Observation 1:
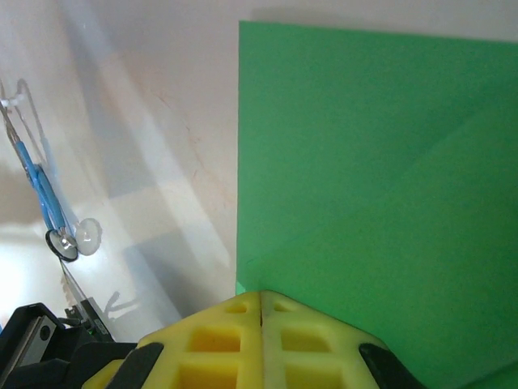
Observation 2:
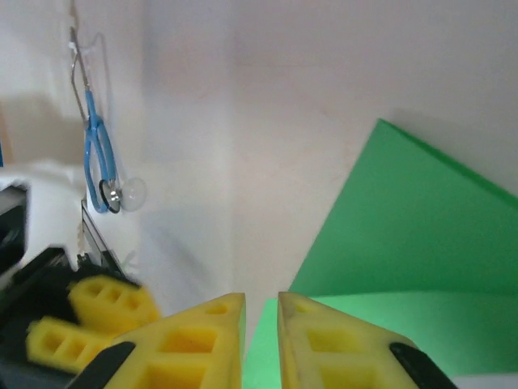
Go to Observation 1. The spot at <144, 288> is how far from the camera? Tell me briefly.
Depth: 8.1 inches.
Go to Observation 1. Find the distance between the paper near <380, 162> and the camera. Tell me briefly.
Depth: 2.2 inches.
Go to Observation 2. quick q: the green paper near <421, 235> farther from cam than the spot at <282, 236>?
No.
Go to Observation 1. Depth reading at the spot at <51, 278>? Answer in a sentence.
It's roughly 25.6 inches from the lens.
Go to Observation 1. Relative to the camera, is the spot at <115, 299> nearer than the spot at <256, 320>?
No.
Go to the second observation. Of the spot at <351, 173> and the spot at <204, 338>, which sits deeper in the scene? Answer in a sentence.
The spot at <351, 173> lies farther out.
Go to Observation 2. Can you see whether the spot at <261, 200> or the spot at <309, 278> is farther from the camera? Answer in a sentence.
I think the spot at <261, 200>.
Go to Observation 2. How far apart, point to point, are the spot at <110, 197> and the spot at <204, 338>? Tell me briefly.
About 14.3 inches apart.
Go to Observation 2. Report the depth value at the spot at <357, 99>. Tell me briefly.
Roughly 4.8 inches.
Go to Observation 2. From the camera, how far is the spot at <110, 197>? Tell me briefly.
Depth: 15.4 inches.
